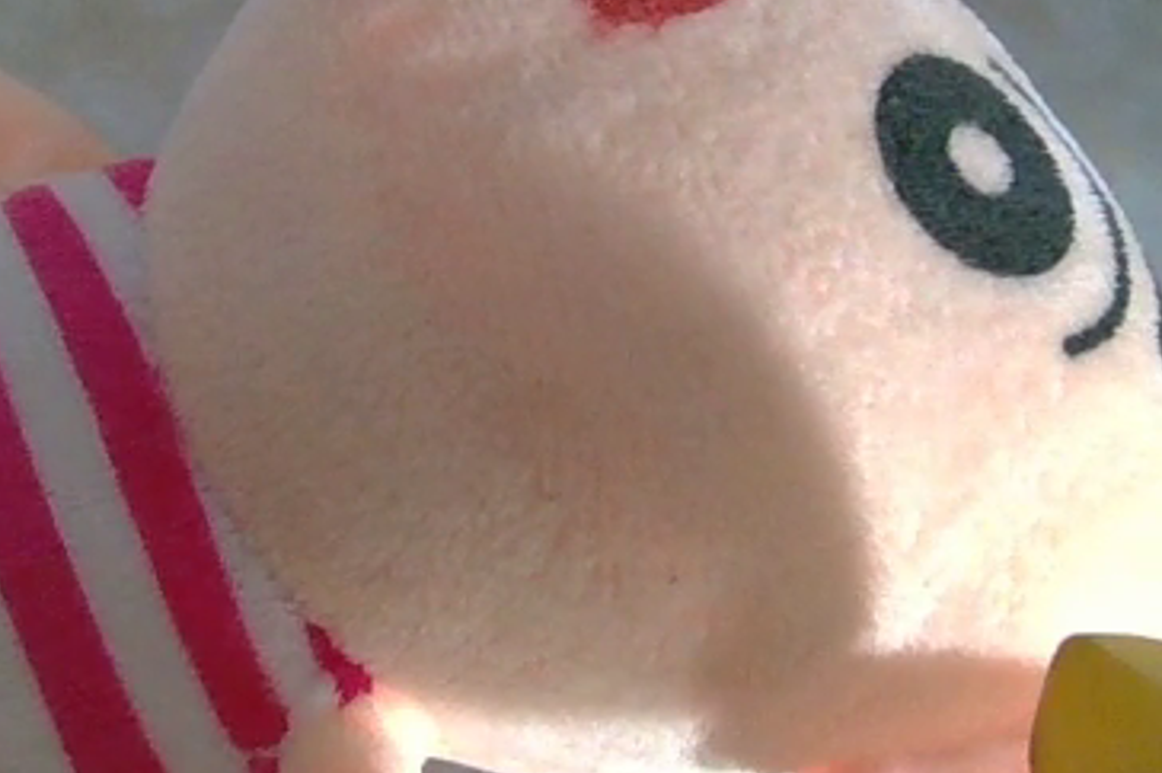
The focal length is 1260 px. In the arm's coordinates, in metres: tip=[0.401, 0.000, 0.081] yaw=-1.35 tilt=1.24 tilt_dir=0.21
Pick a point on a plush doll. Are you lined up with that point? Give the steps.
Plush doll: at (608, 359)
Where the gripper would land if lowered vertically: (400, 770)
Gap right in the image ≈ 0.015 m
Gap up in the image ≈ 0.022 m
Image right, in the arm's axes = (cos(yaw), sin(yaw)) = (cos(-1.35), sin(-1.35)) = (0.219, -0.976)
Image up, in the arm's axes = (-sin(yaw), cos(yaw)) = (0.976, 0.219)
Move = gap right · image right + gap up · image up = 0.015 · (0.219, -0.976) + 0.022 · (0.976, 0.219) = (0.025, -0.010) m
New position = tip + move = (0.401, 0.000) + (0.025, -0.010) = (0.426, -0.010) m
Length of the move = √(0.025² + (-0.010)²) = 0.027 m
Lined up (within 0.02 m)? 0.027 ≥ 0.02, so no
